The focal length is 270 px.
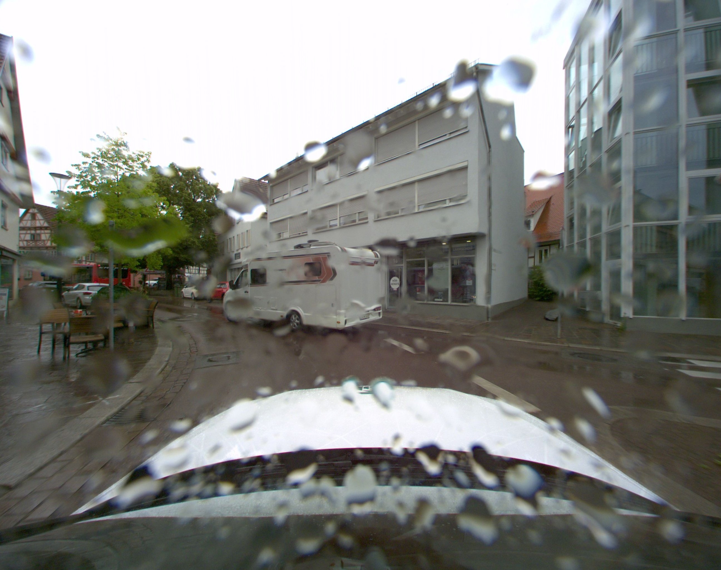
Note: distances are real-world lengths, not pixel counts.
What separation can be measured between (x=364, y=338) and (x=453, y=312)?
548 centimetres

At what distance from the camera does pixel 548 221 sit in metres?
20.9

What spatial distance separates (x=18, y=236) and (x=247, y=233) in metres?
12.9

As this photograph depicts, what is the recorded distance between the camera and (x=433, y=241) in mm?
11786

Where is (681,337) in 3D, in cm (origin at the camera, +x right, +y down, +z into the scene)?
(896, 152, 766)

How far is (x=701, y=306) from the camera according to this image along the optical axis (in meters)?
9.26

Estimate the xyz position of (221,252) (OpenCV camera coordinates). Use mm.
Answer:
(-16041, -3413, 30135)

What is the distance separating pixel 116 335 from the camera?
6.23 metres

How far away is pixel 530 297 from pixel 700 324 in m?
11.1

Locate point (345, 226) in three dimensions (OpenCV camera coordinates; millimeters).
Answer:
(-1108, -3079, 14685)

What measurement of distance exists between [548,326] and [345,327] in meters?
7.17

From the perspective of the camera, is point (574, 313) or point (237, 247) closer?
point (574, 313)

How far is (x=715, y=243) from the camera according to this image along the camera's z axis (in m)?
8.64

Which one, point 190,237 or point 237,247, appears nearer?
point 190,237

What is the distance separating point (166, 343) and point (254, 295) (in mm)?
3221

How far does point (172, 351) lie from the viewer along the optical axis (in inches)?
243

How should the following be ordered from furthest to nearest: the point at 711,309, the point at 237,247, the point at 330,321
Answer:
the point at 237,247, the point at 711,309, the point at 330,321

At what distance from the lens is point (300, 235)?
17430 millimetres

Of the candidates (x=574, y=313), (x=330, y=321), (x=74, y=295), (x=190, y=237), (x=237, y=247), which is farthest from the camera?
(x=237, y=247)

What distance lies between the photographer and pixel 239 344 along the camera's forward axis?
1044cm

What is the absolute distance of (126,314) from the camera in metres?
6.67

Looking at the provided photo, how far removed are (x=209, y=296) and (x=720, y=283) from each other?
82.5 feet

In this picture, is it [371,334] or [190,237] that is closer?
[371,334]
